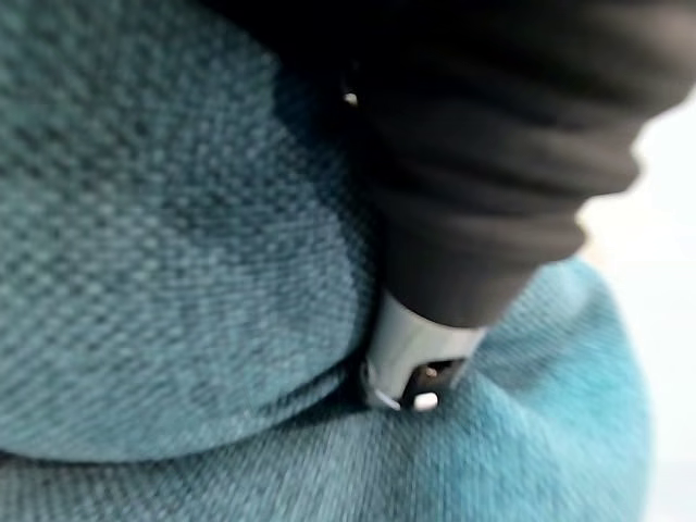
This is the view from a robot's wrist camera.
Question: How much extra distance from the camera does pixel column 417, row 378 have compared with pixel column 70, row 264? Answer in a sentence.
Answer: The extra depth of pixel column 417, row 378 over pixel column 70, row 264 is 3.1 cm.

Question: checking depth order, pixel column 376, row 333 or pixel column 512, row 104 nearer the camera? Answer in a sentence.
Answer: For pixel column 376, row 333 versus pixel column 512, row 104, closer to the camera is pixel column 512, row 104.

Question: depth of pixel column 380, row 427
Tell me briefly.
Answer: The scene depth at pixel column 380, row 427 is 8.7 cm.

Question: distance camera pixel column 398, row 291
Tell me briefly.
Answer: Pixel column 398, row 291 sits 7.3 cm from the camera.

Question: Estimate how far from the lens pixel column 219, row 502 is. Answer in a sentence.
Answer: The estimated depth of pixel column 219, row 502 from the camera is 7.1 cm.

